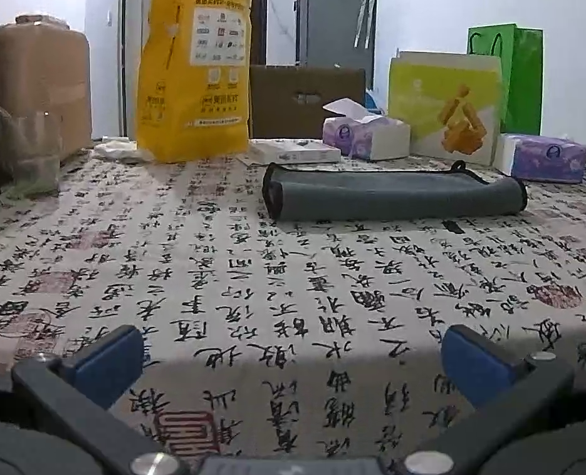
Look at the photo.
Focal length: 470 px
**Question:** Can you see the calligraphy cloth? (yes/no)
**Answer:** Yes.

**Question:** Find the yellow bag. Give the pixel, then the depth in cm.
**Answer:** (195, 71), 69.2 centimeters

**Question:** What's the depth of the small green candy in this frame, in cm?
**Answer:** No small green candy visible.

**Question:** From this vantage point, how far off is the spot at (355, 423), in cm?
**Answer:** 25.9 centimeters.

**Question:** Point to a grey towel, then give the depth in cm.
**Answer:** (393, 198), 46.8 centimeters

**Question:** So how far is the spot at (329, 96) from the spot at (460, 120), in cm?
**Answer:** 80.0 centimeters.

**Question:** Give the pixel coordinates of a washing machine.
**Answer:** Not in frame.

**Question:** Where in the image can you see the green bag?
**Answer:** (514, 77)

